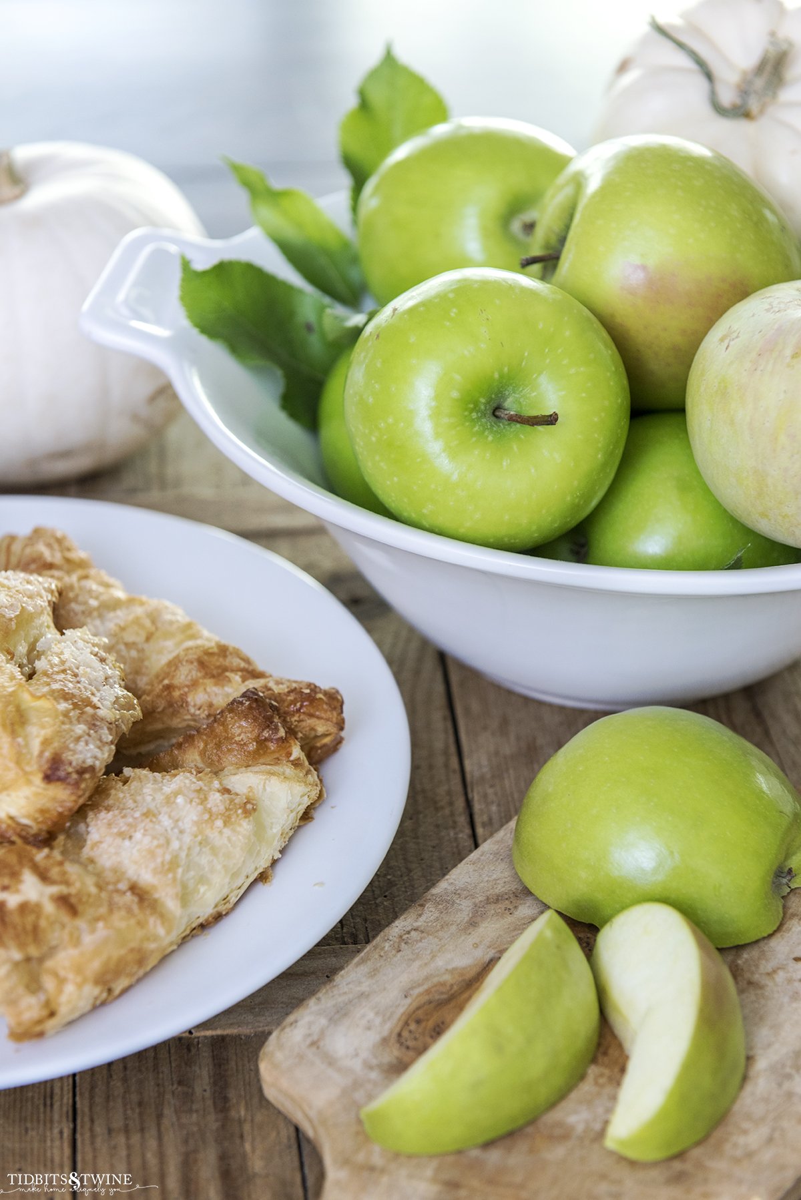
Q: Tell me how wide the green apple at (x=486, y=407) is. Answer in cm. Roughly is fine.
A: 7 cm
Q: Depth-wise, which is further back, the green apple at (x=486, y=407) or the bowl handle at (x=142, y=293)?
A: the bowl handle
